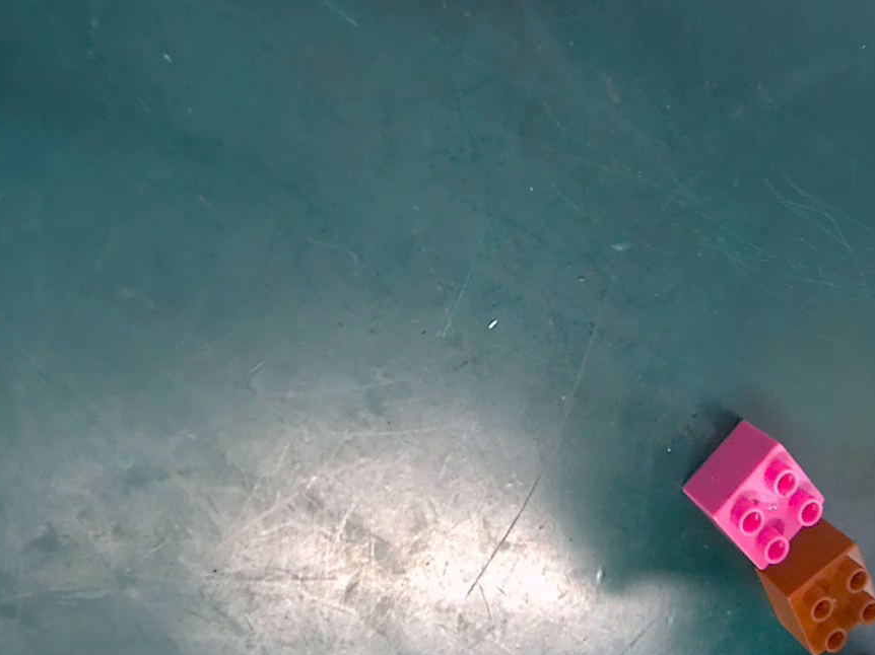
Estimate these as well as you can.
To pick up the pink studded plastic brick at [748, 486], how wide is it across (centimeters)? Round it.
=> 4 centimeters.
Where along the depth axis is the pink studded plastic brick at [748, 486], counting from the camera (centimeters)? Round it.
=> 22 centimeters.
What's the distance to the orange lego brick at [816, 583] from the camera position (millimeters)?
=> 235 millimeters.
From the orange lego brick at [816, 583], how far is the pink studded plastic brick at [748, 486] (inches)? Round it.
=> 2 inches.
